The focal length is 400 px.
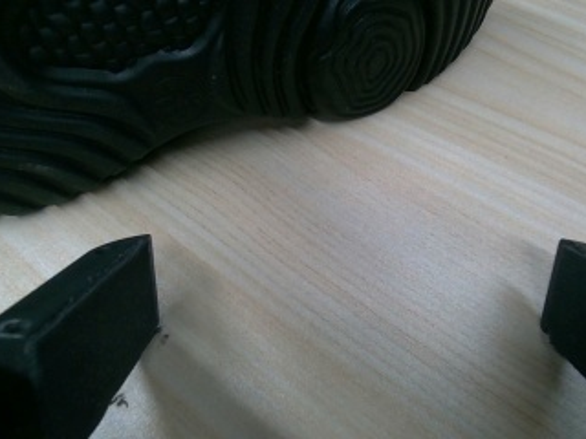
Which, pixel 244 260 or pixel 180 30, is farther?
pixel 244 260

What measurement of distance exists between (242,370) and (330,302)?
0.026m

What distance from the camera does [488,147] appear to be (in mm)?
117

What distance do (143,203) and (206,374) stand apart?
50 millimetres

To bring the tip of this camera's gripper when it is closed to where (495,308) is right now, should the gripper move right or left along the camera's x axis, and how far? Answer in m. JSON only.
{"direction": "right", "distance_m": 0.037}

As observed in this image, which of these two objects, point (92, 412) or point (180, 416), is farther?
point (180, 416)

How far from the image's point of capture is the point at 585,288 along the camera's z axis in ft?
0.229

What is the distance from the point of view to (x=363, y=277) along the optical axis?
0.102m

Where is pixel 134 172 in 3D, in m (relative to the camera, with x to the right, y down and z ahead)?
(-0.046, -0.014, 0.119)

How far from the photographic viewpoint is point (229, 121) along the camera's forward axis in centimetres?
12.6

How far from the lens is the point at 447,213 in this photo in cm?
10.8

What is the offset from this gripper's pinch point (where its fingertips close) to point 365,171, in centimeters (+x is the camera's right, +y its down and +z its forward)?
(0.8, -2.1, 0.4)

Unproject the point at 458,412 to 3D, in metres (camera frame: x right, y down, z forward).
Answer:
(0.037, 0.043, 0.087)

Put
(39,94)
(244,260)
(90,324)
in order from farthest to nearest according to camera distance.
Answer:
(244,260), (39,94), (90,324)

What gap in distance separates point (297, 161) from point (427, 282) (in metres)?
0.050

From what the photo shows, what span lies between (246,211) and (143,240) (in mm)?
37

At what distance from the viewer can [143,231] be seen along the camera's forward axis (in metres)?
0.110

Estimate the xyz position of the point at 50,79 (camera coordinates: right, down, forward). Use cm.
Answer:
(-5.0, -2.9, 8.3)

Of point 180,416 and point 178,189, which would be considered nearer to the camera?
point 180,416

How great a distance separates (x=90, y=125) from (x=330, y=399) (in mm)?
83

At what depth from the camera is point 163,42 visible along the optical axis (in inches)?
3.35

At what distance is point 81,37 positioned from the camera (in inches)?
3.16

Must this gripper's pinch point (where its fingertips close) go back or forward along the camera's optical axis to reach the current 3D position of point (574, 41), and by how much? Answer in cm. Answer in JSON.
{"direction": "forward", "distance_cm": 2.4}

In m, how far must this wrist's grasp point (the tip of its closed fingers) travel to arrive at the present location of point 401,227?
0.017

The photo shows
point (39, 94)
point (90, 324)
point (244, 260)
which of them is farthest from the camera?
point (244, 260)

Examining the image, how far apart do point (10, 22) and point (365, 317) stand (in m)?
0.095

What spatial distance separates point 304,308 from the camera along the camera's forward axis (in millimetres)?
99
